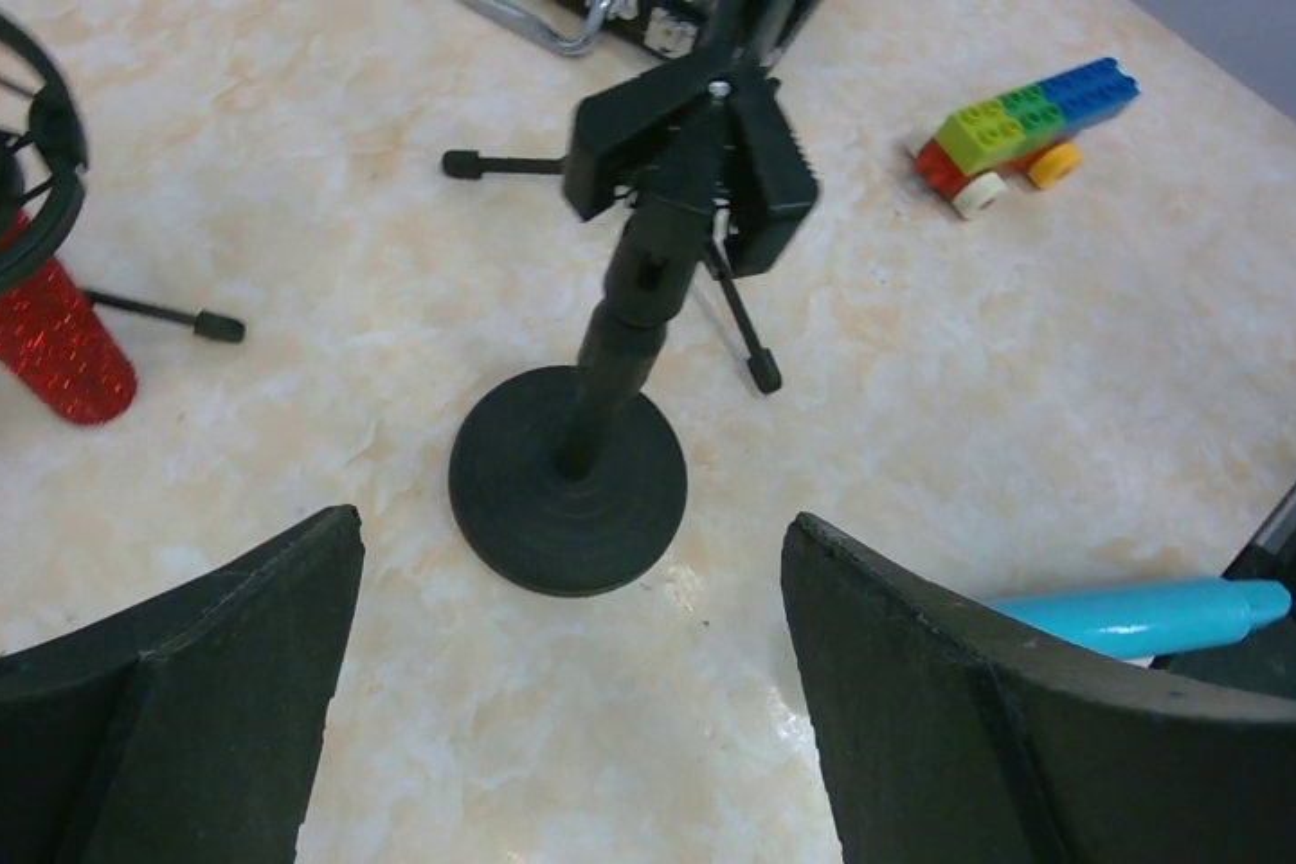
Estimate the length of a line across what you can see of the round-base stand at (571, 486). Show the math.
Actual size ≈ 10.8 cm
Endpoints: (455, 440), (676, 529)
Apparent size = √((676 − 455)² + (529 − 440)²) = 238 px
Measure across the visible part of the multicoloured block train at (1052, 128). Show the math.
Actual size ≈ 14.0 cm
Endpoints: (924, 179), (1139, 95)
Apparent size = √((1139 − 924)² + (179 − 95)²) = 231 px
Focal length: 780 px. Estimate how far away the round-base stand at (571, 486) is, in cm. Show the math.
Distance = focal length × actual size ÷ apparent size = 780 × 10.8 ÷ 238 = 35.4 cm
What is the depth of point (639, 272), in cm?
19.9
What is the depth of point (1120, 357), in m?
0.436
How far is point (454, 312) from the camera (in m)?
0.395
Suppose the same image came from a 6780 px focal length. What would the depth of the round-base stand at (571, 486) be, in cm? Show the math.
Distance = focal length × actual size ÷ apparent size = 6780 × 10.8 ÷ 238 = 307.7 cm
